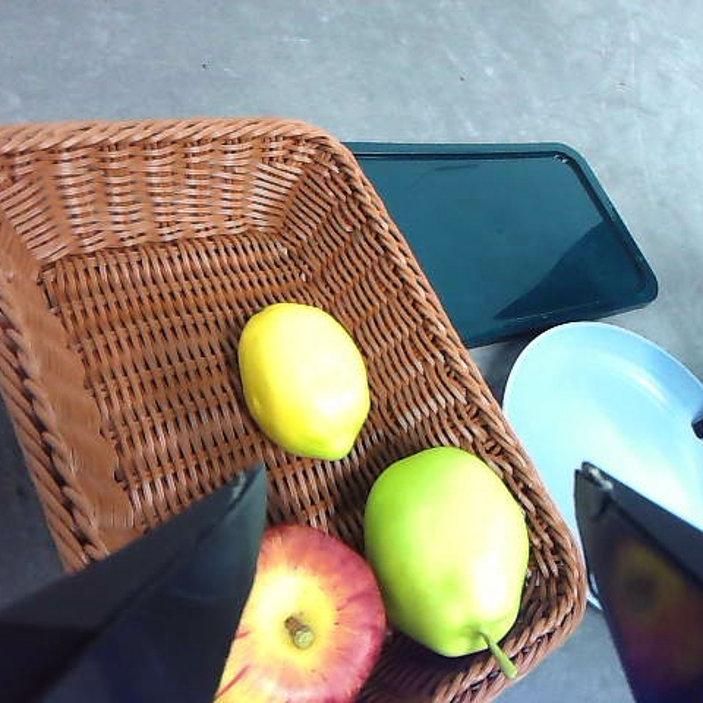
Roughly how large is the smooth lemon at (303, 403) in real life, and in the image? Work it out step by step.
Real size ~ 7.0 cm
Endpoints: (303, 305), (303, 457)
Apparent size = 457 - 305 = 152 px
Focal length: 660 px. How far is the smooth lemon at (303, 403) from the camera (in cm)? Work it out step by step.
Depth = focal length * real size / apparent size = 660 * 7.0 / 152 = 30.4 cm
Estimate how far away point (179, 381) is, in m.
0.318
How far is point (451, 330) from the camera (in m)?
0.341
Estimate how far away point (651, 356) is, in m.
0.472
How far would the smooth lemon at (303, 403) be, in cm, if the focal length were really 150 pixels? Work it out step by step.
Depth = focal length * real size / apparent size = 150 * 7.0 / 152 = 6.9 cm
